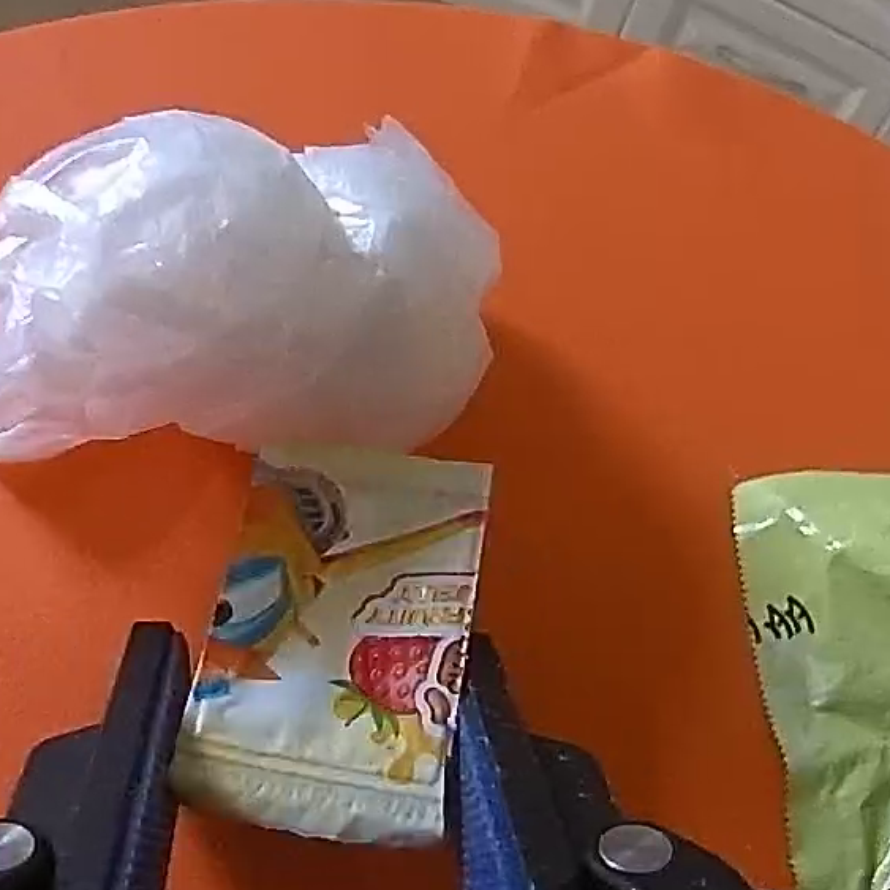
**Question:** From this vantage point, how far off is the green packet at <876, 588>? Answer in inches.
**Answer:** It's about 5.6 in away.

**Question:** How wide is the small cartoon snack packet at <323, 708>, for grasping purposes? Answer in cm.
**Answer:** roughly 3.0 cm

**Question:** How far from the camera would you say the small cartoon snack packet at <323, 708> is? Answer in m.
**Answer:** Depth: 0.112 m.

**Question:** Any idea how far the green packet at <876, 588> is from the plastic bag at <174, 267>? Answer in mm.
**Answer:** About 119 mm.

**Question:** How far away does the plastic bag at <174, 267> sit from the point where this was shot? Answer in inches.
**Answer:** Maybe 4.9 in.

